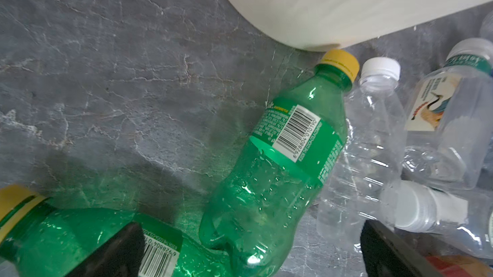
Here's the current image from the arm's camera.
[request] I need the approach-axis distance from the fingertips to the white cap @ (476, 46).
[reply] approximately 0.179 m
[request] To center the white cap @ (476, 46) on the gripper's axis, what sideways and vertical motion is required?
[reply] right 0.242 m / up 0.035 m
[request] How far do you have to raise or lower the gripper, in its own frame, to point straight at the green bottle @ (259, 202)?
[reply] down 0.021 m
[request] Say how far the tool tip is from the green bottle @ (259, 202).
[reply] approximately 0.042 m
